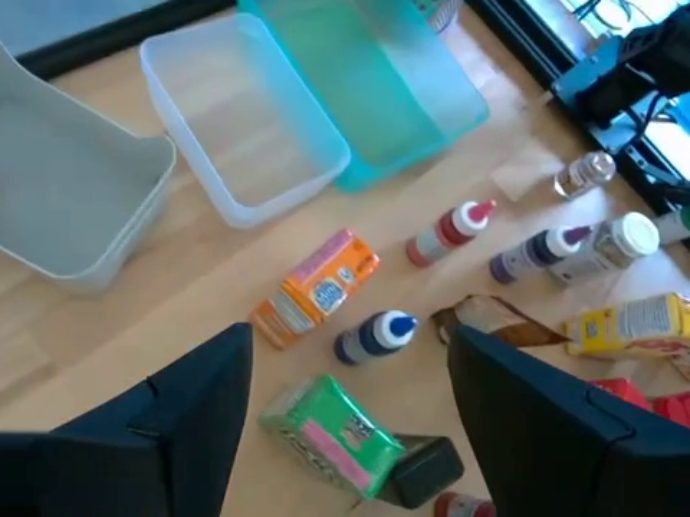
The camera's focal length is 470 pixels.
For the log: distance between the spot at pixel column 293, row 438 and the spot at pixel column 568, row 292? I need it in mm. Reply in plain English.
From the spot at pixel column 293, row 438 to the spot at pixel column 568, row 292 it is 392 mm.

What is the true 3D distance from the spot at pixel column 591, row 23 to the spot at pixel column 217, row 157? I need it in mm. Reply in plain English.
The direct distance between the spot at pixel column 591, row 23 and the spot at pixel column 217, row 157 works out to 660 mm.

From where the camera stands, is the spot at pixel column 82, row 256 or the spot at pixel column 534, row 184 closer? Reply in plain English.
Between the spot at pixel column 82, row 256 and the spot at pixel column 534, row 184, the lens is nearest to the spot at pixel column 82, row 256.

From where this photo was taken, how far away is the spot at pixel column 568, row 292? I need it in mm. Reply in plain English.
The depth at the spot at pixel column 568, row 292 is 564 mm.

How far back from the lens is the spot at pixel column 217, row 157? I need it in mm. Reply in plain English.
The depth of the spot at pixel column 217, row 157 is 458 mm.

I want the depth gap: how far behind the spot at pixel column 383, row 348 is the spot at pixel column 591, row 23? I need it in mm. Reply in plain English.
Along the optical axis, the spot at pixel column 591, row 23 is offset behind the spot at pixel column 383, row 348 by 404 mm.

